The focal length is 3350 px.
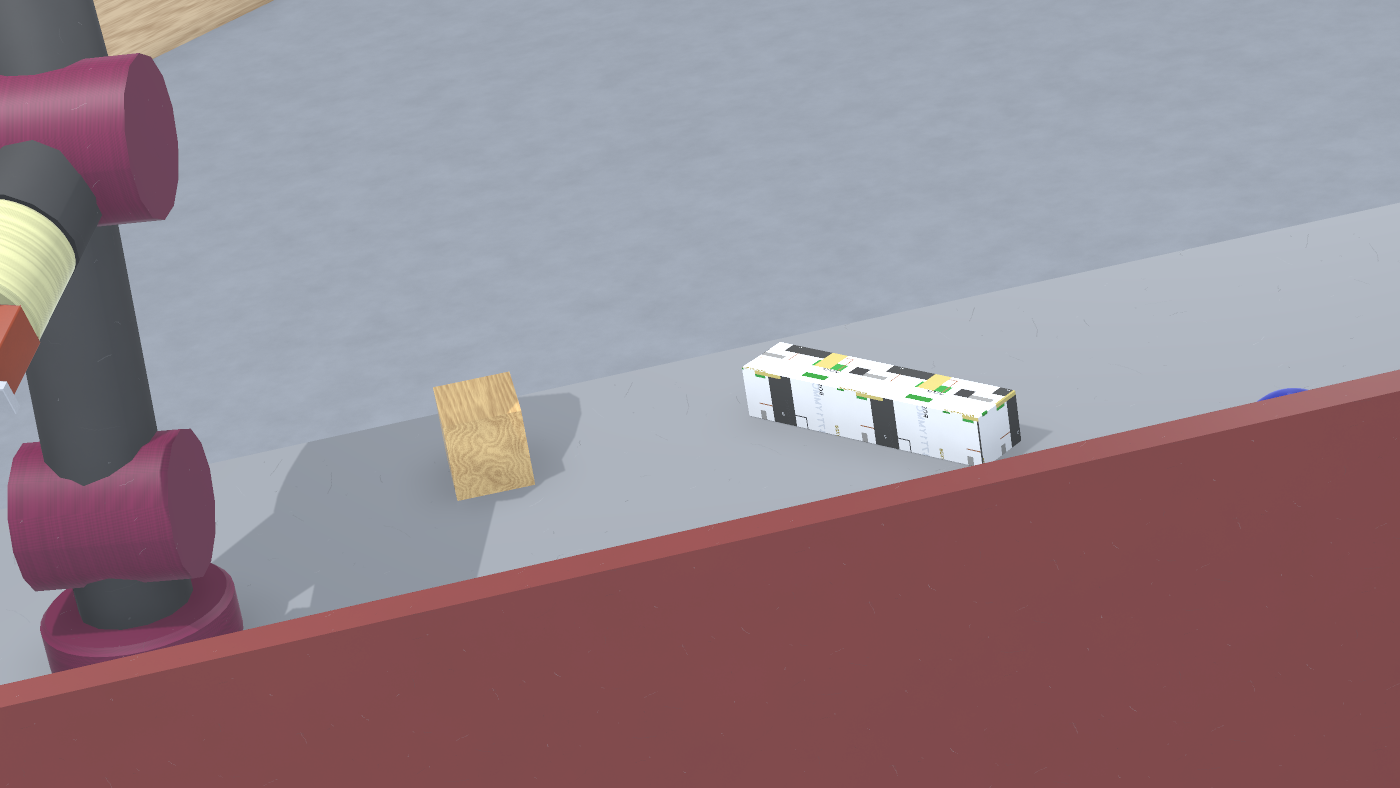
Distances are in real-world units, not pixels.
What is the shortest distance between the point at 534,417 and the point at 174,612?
0.350 meters

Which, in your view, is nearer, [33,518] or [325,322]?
[33,518]

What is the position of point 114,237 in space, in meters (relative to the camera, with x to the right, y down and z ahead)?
(-0.345, -0.092, 1.970)

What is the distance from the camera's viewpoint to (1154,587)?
1.498m

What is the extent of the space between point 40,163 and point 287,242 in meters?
2.827

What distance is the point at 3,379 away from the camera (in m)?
1.726

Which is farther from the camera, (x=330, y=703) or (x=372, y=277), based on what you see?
(x=372, y=277)

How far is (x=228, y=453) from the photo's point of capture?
401.1cm

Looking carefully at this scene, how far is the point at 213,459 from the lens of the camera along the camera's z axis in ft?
13.131

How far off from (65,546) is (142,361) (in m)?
0.119

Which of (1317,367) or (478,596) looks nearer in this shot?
(478,596)

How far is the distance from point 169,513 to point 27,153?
28.0 cm

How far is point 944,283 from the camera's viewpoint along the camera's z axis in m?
4.150

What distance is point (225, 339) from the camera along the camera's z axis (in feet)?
14.194

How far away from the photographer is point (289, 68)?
5.268m

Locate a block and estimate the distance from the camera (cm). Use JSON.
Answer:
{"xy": [484, 436], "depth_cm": 217.8}

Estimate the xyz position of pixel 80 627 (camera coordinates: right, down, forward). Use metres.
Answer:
(-0.377, 0.142, 2.035)

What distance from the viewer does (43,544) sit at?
1.992 m
